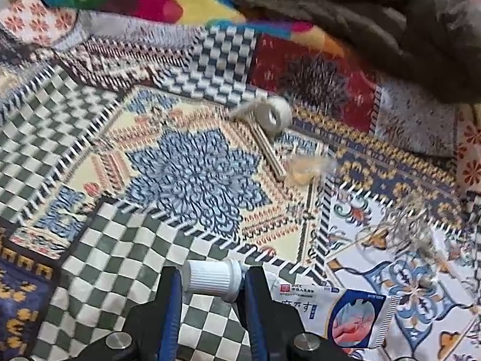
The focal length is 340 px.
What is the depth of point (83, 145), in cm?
31.5
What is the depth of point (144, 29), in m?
0.54
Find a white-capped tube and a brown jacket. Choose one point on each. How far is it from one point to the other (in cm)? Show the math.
White-capped tube: at (218, 279), depth ~ 12.1 cm
Brown jacket: at (416, 29), depth ~ 39.0 cm
Offset in the image plane ~ 40.5 cm
Depth offset = 39.0 - 12.1 = 26.9 cm
Total distance = sqrt(offset in the image plane**2 + depth offset**2) = sqrt(40.5**2 + 26.9**2) = 48.6 cm
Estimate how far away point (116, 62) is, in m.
0.42
